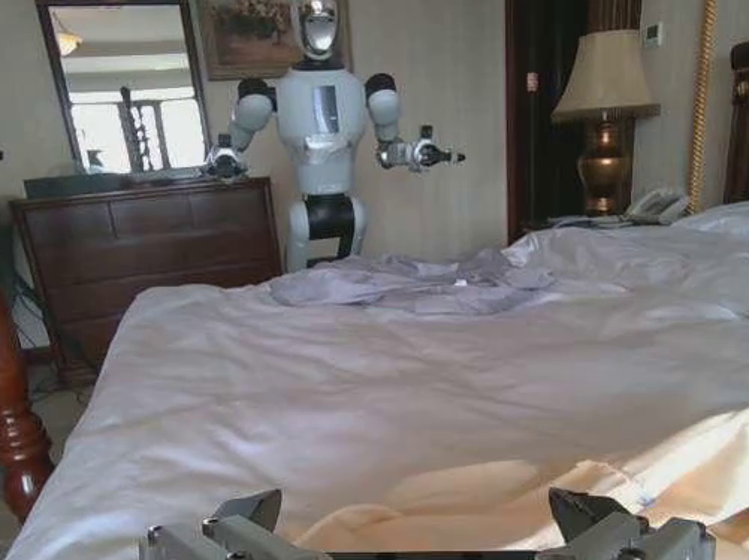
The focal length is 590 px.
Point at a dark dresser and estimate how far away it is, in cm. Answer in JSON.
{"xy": [151, 254], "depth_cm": 287.9}
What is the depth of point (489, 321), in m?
1.06
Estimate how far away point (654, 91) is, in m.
2.50
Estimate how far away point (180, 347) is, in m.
1.06
